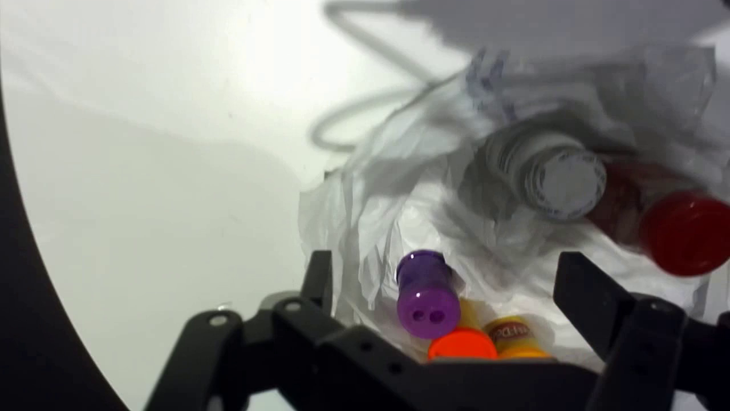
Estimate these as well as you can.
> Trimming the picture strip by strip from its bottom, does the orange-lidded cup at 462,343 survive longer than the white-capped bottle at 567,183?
no
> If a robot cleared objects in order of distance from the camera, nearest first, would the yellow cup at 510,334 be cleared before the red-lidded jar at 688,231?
no
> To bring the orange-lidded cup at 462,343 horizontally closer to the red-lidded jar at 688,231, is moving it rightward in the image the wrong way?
no
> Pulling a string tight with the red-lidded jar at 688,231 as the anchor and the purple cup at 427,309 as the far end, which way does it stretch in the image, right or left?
left
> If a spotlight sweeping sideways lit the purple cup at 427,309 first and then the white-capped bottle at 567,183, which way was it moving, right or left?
right
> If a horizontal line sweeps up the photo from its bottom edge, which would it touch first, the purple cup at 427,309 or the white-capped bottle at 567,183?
the purple cup
